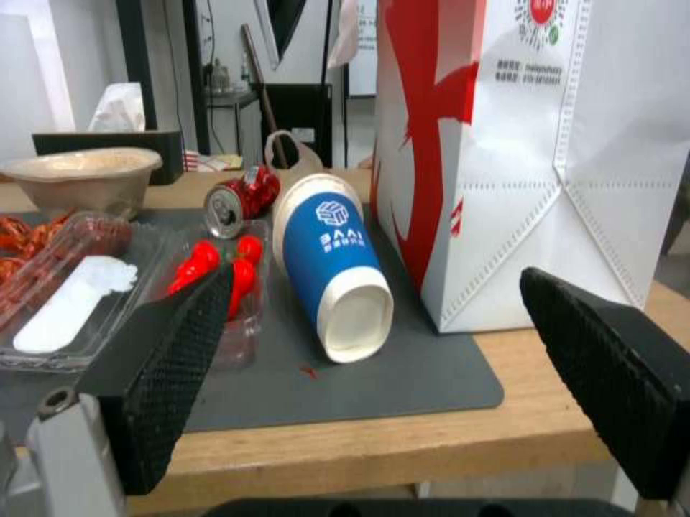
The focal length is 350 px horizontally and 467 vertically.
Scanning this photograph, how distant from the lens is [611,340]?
0.268 ft

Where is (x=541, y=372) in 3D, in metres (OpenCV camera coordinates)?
(0.146, 0.063, 0.256)

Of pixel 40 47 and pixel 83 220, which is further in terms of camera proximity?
pixel 40 47

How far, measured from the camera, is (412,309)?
323 mm

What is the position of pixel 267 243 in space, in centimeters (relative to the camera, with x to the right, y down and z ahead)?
(-8.2, -1.3, 37.2)

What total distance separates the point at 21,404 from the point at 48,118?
642 millimetres

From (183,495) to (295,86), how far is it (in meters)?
2.641

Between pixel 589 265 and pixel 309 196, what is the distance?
0.799ft

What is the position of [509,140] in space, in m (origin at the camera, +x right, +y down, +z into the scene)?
(0.120, -0.065, 0.252)

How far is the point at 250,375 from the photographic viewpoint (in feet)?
0.840

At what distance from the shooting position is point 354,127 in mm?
2603

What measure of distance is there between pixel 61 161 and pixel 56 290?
0.315 meters

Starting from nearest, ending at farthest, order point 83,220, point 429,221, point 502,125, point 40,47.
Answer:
point 502,125, point 429,221, point 83,220, point 40,47

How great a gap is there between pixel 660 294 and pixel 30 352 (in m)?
0.566

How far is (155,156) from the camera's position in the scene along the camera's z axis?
1.681ft

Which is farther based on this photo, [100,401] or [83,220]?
[83,220]

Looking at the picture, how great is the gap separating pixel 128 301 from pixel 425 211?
0.265 metres

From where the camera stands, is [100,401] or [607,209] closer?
[100,401]

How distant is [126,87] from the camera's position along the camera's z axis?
0.669 meters

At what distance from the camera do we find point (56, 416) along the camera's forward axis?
0.199 ft

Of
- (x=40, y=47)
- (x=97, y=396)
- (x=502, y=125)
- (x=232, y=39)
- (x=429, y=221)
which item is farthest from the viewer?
(x=232, y=39)

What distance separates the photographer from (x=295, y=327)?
0.992 ft

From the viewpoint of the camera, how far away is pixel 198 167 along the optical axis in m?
1.192
